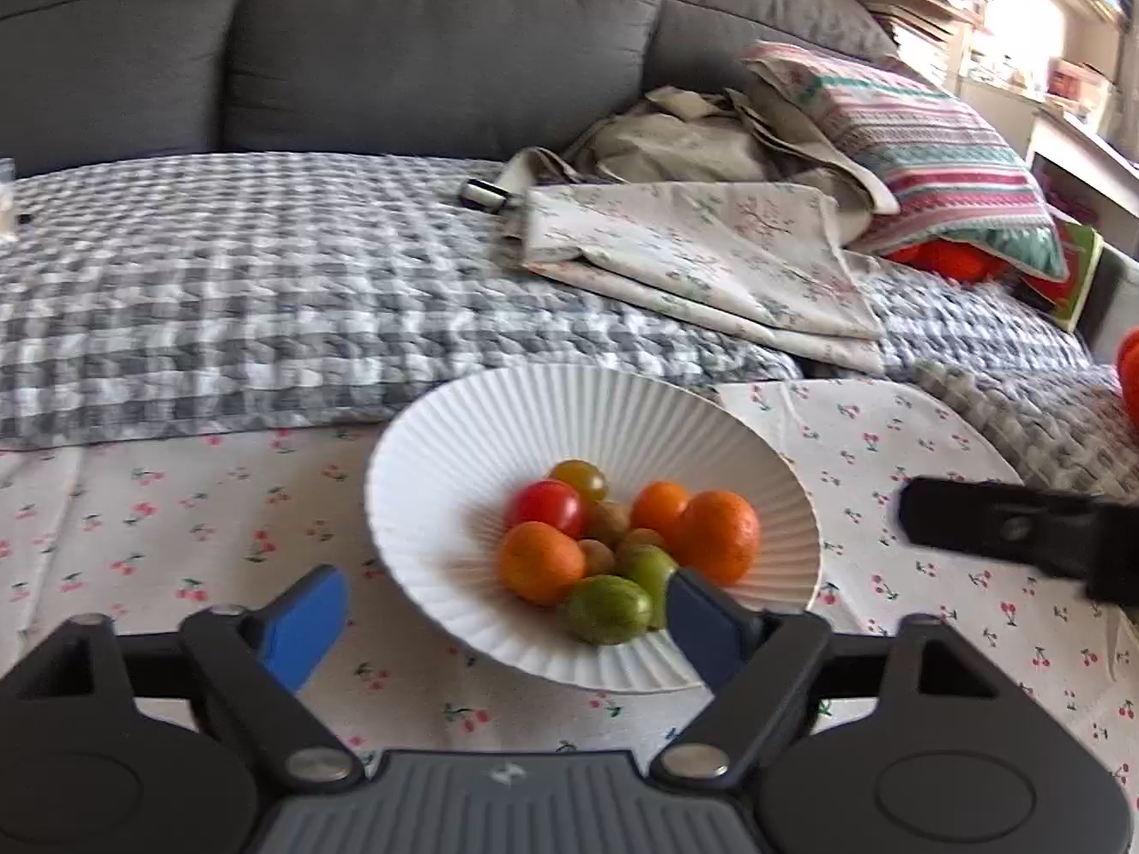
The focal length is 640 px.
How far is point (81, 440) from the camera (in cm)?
32.2
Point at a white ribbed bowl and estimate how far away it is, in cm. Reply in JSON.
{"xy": [481, 434], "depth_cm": 34.0}
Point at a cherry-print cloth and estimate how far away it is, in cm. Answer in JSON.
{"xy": [85, 535], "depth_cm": 27.9}
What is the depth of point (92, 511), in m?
0.29
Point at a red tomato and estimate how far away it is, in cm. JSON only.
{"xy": [547, 506], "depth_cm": 28.8}
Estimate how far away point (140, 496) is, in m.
0.31
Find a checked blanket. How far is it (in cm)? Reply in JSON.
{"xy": [215, 296], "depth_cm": 37.1}
